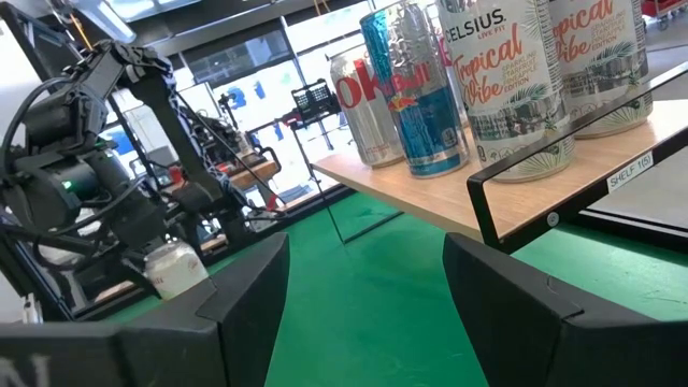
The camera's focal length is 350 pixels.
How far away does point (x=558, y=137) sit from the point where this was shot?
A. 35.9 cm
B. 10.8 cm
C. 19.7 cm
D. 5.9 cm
C. 19.7 cm
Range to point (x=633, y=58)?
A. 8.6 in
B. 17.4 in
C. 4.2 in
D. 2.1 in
A. 8.6 in
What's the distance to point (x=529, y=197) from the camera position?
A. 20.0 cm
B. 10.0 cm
A. 20.0 cm
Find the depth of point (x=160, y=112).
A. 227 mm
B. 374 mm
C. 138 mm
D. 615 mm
D. 615 mm
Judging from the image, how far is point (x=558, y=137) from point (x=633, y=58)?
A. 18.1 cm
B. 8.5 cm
B. 8.5 cm
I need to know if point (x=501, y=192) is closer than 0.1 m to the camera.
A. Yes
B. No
B. No
